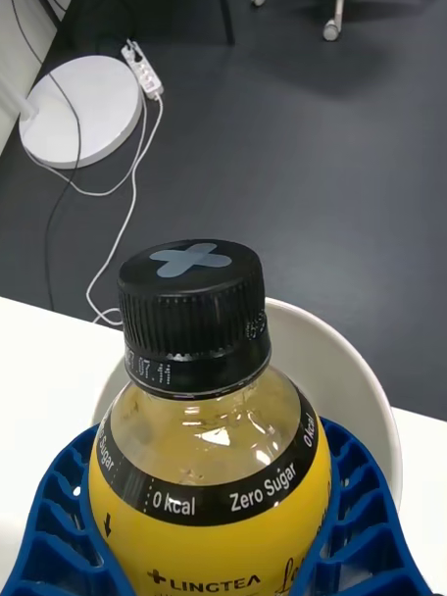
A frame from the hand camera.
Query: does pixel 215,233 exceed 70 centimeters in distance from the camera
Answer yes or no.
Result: yes
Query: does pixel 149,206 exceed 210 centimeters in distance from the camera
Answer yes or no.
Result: no
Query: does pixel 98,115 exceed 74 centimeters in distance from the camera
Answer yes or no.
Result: yes
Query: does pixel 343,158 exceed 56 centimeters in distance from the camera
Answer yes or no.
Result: yes
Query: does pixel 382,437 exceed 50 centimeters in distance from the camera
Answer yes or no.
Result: no
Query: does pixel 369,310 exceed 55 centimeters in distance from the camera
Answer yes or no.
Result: yes
